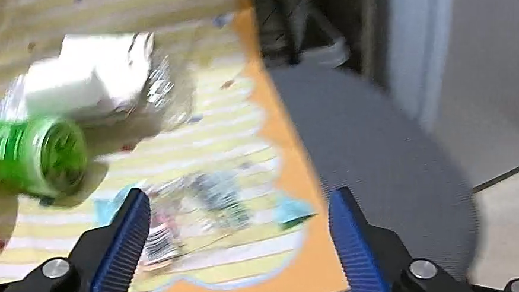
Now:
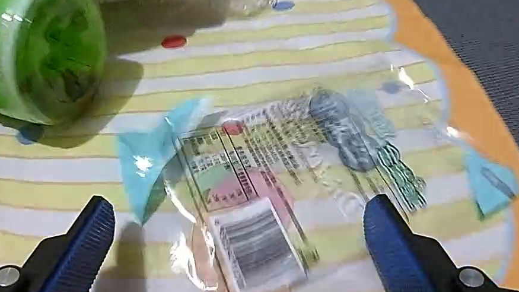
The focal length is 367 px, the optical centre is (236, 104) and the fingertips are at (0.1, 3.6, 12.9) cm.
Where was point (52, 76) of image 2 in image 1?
[59, 170]
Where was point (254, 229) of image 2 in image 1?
[158, 236]
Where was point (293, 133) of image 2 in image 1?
[184, 194]
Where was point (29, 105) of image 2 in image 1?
[47, 186]
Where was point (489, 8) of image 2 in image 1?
[339, 98]
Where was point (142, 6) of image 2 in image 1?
[108, 125]
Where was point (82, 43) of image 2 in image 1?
[74, 152]
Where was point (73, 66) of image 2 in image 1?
[69, 165]
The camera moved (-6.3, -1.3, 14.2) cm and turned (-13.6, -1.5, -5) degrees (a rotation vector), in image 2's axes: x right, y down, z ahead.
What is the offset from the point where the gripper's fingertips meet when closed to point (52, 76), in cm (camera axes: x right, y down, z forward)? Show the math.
Same point in image 1: (59, 170)
Lens distortion: too large to triangulate
Depth ≈ 15.0 cm
Right of the camera ≈ -8.3 cm
Down from the camera ≈ -1.3 cm
Offset = (right, down, depth) − fingertips = (-8.3, -1.3, 15.0) − (0.1, 3.6, 12.9) = (-8.4, -4.9, 2.1) cm
Is that point where the fingertips would close? no
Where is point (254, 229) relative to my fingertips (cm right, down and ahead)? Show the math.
Same point in image 1: (158, 236)
Lens distortion: too large to triangulate
Depth ≈ 12.8 cm
Right of the camera = (x − centre x) × depth ÷ focal length = (254 − 236) × 12.8 ÷ 367 = 0.6 cm
Down from the camera = (y − centre y) × depth ÷ focal length = (229 − 104) × 12.8 ÷ 367 = 4.4 cm
Offset = (right, down, depth) − fingertips = (0.6, 4.4, 12.8) − (0.1, 3.6, 12.9) = (0.5, 0.8, -0.1) cm
Is that point where the fingertips would close? yes
